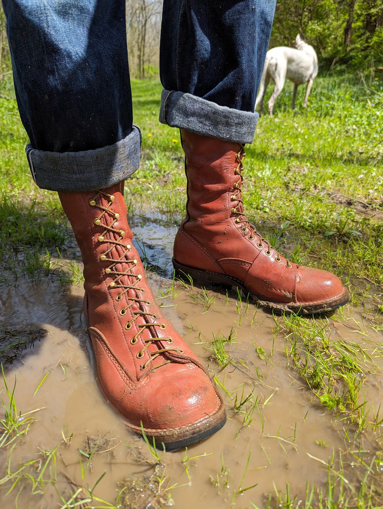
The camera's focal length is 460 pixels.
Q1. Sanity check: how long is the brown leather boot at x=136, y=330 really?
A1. Approximately 40.0 centimeters.

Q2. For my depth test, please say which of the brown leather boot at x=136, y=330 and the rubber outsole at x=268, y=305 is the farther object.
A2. The rubber outsole.

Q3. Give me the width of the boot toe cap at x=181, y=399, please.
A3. Approximately 10.1 centimeters.

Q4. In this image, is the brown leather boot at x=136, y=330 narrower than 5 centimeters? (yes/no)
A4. No.

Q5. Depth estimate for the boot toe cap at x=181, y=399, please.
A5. Approximately 59.6 centimeters.

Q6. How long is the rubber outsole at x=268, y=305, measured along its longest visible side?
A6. Approximately 31.7 centimeters.

